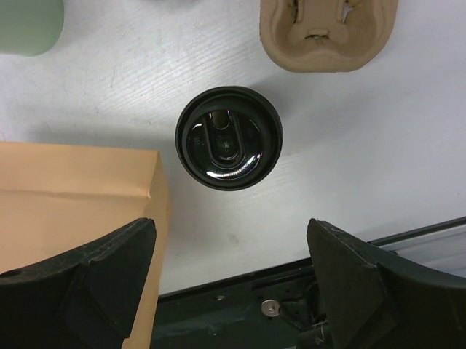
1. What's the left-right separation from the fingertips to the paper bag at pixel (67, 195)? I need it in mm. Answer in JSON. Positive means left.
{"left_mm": 144}
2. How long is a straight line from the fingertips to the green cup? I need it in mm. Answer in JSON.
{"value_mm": 283}
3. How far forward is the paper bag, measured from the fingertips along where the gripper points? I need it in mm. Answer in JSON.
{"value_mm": 67}
